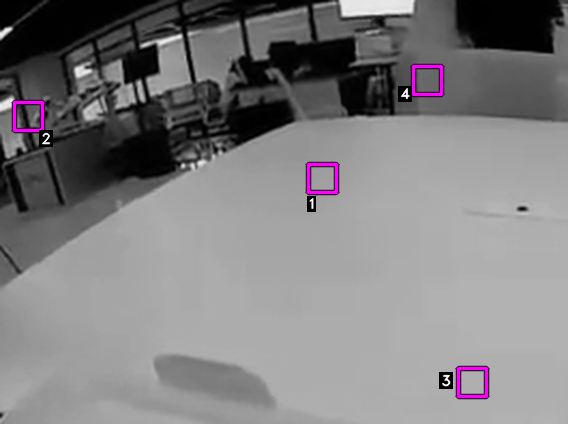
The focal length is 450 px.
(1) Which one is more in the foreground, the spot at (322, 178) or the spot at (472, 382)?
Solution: The spot at (472, 382).
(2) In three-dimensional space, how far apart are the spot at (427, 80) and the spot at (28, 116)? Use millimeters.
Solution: About 5645 mm.
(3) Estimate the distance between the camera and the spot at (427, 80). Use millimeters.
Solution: About 940 mm.
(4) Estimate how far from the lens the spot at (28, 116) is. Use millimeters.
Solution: About 5154 mm.
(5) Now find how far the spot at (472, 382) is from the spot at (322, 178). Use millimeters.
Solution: About 380 mm.
